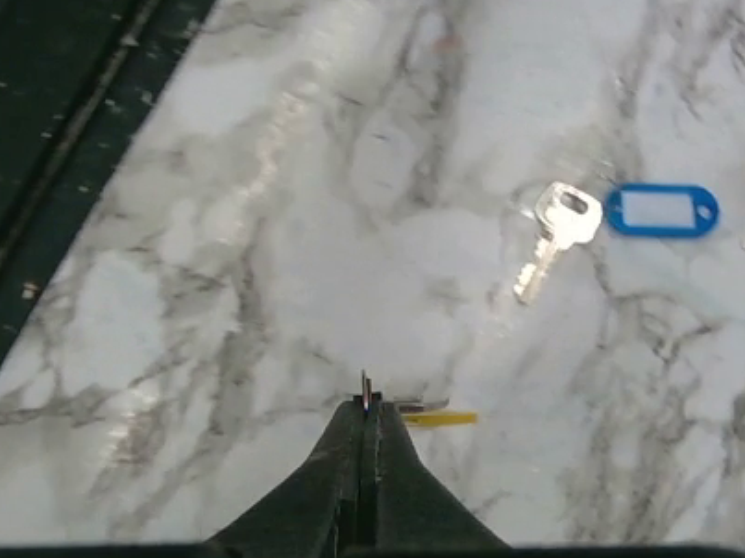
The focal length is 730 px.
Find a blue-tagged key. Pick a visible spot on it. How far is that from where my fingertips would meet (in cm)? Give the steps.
Where the fingertips would meet: at (368, 419), depth: about 14.9 cm
Blue-tagged key: at (638, 209), depth: about 29.8 cm
Ahead = object depth - fingertip depth = 29.8 - 14.9 = 14.9 cm
Right of the fingertips: about 10.5 cm
Down from the fingertips: about -6.6 cm
Straight-line distance = sqrt(ahead^2 + right^2 + down^2) = sqrt(14.9^2 + 10.5^2 + (-6.6)^2) = 19.4 cm
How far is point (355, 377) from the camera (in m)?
0.289
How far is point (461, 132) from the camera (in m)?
0.300
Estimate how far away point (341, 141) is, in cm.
29.7
